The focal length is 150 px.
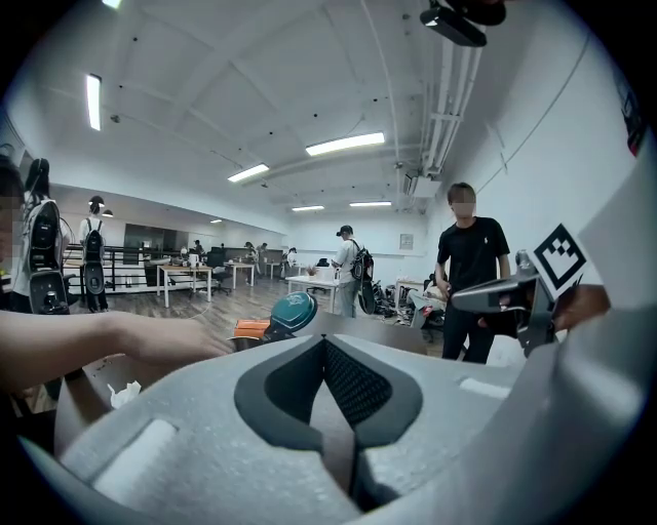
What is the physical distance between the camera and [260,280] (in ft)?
16.656

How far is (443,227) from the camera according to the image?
2949 mm

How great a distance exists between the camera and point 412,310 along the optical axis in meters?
2.913

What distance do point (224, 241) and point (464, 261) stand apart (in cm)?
577.6

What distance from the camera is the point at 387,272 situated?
487.4 centimetres

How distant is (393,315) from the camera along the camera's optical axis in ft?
9.876

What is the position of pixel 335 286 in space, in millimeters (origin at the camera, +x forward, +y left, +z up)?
(2333, -102, -370)

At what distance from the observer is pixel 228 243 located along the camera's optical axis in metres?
4.632

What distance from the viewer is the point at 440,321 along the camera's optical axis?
2040 mm

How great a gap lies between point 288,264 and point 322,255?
1216 millimetres

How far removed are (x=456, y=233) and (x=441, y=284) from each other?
0.407 m

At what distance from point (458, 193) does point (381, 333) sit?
1.051m

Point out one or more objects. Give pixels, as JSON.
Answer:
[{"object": "crumpled white scrap", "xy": [123, 392]}]

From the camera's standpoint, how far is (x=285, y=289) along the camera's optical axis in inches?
174.07

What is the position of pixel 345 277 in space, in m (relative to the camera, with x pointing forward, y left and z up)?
(2.206, -0.244, -0.217)
